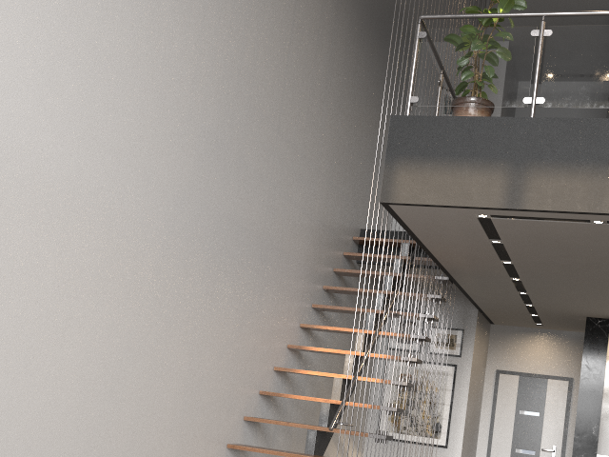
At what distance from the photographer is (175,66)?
5.39 meters

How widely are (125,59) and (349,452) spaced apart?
5.81m

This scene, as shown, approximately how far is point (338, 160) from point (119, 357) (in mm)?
4001

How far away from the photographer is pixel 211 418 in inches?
237

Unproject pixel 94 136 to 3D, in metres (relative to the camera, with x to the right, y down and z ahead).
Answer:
(-1.12, -0.48, 4.62)

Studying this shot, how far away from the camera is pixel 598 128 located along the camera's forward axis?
17.1 feet

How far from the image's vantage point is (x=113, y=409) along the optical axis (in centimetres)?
485

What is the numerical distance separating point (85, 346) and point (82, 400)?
11.8 inches

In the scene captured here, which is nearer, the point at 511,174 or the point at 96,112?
the point at 96,112

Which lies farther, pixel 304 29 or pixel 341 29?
pixel 341 29

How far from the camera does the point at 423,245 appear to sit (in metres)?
6.67

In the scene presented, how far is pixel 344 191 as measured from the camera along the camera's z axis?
8599 millimetres

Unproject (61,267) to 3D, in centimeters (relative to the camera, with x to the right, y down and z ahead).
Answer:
(-125, 20, 438)

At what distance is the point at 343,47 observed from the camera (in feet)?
27.3

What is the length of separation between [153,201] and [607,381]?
6197 mm

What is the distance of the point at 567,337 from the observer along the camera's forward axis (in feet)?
34.4

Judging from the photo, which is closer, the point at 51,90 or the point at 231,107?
the point at 51,90

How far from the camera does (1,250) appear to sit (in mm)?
3967

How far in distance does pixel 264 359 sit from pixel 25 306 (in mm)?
3013

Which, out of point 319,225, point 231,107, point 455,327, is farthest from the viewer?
point 455,327

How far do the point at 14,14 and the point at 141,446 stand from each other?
2.59 metres

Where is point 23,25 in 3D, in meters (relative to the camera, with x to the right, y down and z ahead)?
(-1.30, -0.93, 4.09)

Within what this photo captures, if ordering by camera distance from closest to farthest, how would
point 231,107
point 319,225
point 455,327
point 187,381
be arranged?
point 187,381 → point 231,107 → point 319,225 → point 455,327
